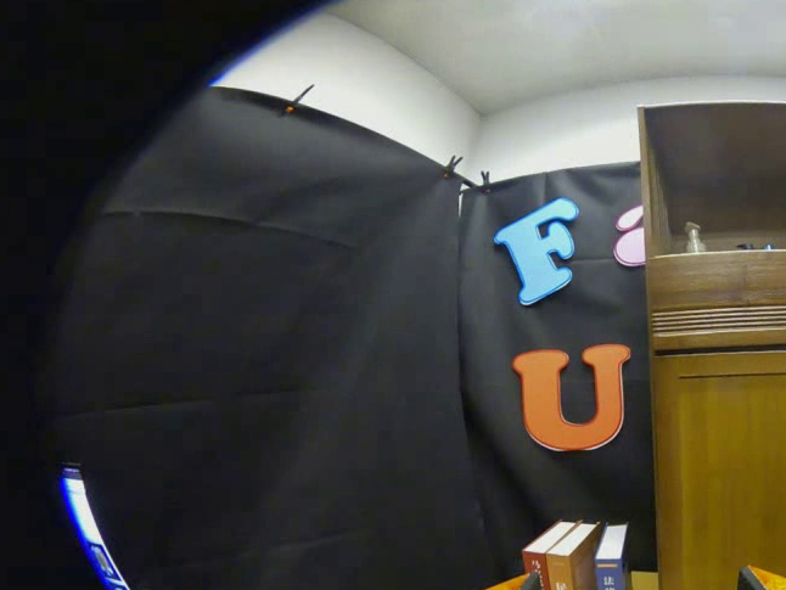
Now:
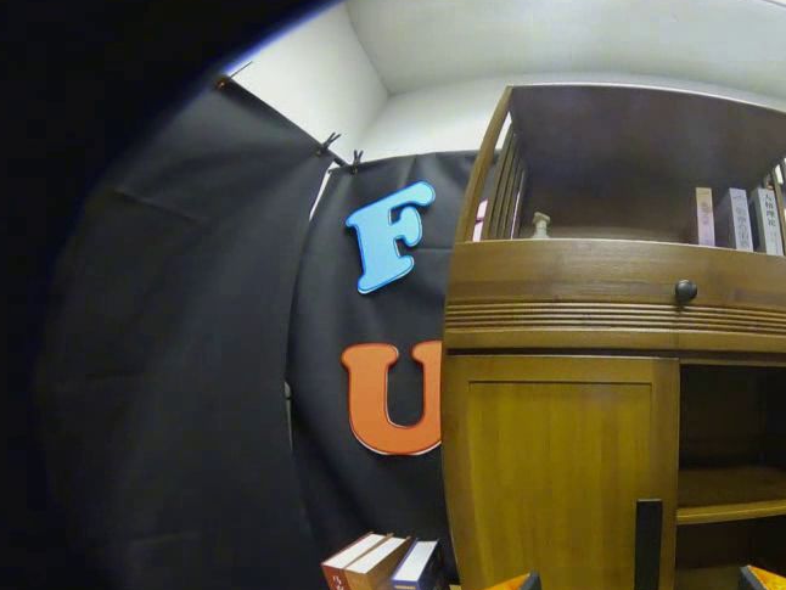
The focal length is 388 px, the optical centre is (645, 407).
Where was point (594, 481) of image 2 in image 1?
out of view
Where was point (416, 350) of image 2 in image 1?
[586, 354]
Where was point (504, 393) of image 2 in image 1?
[710, 386]
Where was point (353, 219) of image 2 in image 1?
[501, 236]
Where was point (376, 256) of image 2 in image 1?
[532, 269]
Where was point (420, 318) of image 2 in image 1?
[587, 324]
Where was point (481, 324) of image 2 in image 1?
[686, 327]
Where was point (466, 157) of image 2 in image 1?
[598, 172]
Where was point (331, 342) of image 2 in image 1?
[501, 351]
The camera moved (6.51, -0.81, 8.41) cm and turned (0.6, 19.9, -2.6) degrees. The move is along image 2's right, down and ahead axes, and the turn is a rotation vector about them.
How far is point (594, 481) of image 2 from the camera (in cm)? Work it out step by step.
In image 1: out of view, so can't triangulate
Depth by eye: about 41.9 cm
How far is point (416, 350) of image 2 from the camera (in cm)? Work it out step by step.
In image 1: (586, 354)
Lens distortion: too large to triangulate
Depth by eye: about 76.1 cm
